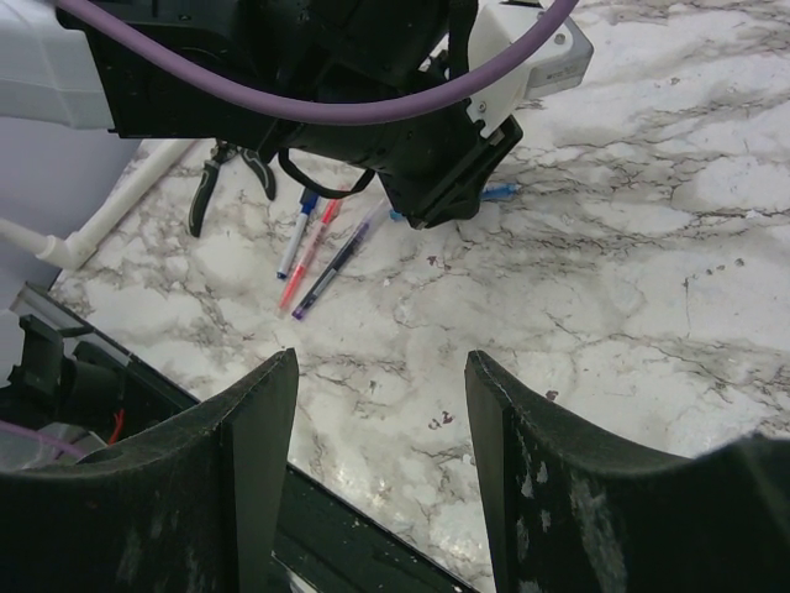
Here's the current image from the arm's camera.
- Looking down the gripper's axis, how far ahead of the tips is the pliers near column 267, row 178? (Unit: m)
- Close to 0.369 m.
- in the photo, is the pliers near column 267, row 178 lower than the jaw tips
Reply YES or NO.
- NO.
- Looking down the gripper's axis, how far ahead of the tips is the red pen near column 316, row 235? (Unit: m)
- Close to 0.277 m.
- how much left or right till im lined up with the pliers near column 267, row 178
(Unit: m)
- That's 0.138 m to the left.
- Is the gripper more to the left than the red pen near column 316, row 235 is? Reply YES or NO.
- NO.
